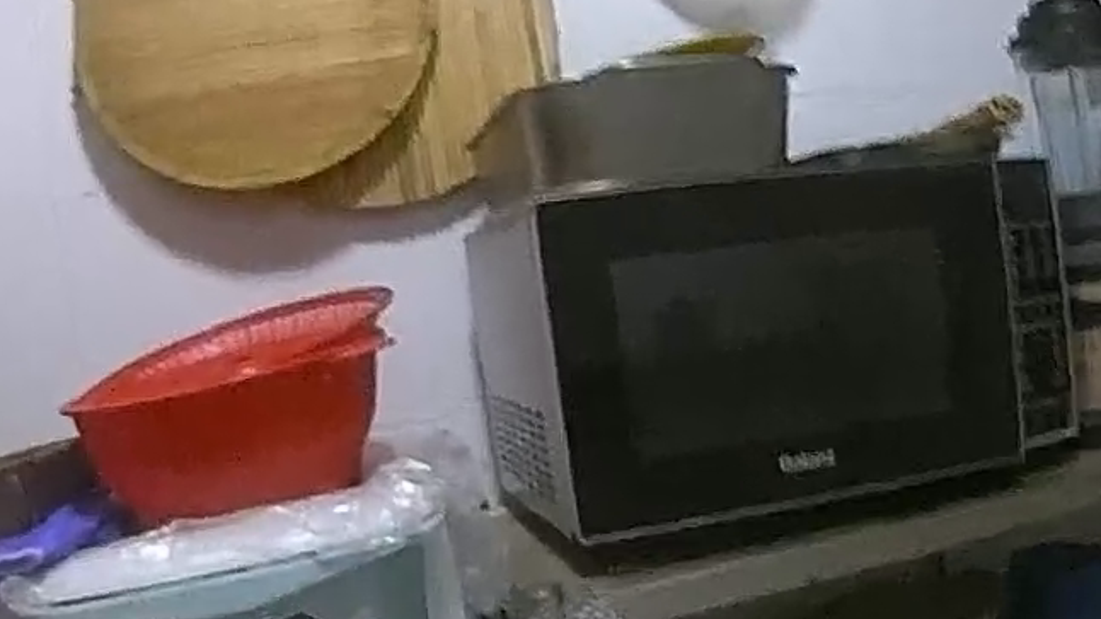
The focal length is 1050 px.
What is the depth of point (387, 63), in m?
0.997
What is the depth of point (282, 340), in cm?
83.9
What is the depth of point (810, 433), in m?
0.795
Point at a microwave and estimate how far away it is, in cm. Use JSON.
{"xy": [755, 347], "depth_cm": 77.8}
